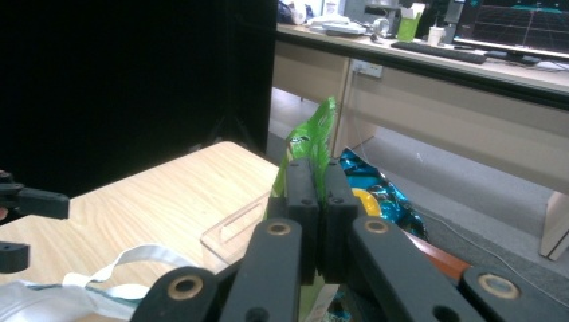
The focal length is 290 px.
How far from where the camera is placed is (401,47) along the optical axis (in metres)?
1.463

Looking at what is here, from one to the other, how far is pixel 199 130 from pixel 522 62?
1667mm

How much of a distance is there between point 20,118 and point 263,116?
0.982 m

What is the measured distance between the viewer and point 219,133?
168.9cm

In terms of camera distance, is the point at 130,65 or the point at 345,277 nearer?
the point at 345,277

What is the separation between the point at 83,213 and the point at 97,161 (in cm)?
90.0

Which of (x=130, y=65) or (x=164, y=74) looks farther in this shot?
(x=164, y=74)

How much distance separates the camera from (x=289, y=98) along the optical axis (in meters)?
2.855

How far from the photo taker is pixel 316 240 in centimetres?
8.0

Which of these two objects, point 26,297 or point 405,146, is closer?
point 26,297

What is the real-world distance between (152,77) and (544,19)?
1.797 meters

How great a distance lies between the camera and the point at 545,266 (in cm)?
131.0

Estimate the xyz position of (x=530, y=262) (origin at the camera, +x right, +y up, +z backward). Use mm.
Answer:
(1126, -460, -1325)

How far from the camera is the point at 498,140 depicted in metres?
1.310

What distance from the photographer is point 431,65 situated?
965mm

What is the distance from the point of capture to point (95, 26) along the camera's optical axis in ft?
3.495

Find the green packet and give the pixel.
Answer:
[316, 132]

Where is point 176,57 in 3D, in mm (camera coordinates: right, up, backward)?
(-495, 481, -1334)
